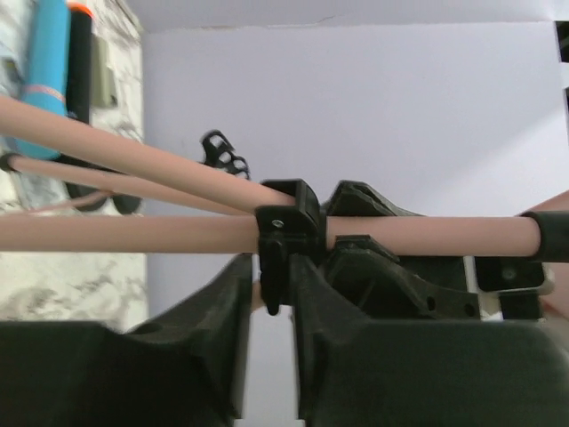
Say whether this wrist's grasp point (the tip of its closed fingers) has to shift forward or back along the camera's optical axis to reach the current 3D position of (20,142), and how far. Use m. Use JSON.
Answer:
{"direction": "forward", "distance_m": 0.203}

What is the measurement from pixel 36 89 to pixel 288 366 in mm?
645

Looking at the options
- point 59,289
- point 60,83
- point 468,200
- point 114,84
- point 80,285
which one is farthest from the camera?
point 468,200

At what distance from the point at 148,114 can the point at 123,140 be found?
2.361 feet

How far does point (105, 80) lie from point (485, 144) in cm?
75.9

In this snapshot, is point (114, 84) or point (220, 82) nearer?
point (114, 84)

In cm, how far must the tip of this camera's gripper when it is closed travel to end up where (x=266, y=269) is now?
0.5

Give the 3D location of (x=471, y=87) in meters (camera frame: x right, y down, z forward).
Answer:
(0.415, -0.294, 0.779)

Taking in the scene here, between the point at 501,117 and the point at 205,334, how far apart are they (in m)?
0.896

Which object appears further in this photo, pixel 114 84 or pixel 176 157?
pixel 114 84

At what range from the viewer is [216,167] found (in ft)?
1.695

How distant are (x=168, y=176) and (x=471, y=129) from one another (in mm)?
805

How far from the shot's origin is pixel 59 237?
0.536 ft

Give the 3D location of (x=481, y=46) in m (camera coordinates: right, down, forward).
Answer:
(0.443, -0.390, 0.786)

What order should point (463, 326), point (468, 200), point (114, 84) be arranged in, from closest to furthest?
point (463, 326) < point (114, 84) < point (468, 200)

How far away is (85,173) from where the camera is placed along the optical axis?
0.269 m

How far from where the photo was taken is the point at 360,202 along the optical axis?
0.161 metres

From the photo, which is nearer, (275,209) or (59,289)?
(275,209)

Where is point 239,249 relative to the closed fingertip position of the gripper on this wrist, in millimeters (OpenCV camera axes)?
(-15, -4, 12)

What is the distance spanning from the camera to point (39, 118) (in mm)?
119

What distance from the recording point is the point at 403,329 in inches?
1.32

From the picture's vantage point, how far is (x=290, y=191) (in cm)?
14.9

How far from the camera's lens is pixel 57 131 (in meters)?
0.120

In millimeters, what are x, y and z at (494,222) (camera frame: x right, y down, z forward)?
(94, 2, 157)

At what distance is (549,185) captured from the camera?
2.507 ft

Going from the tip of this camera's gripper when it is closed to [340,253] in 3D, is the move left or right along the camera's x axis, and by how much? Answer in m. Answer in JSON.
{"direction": "right", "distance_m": 0.029}

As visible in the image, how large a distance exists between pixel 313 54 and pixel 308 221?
29.36 inches
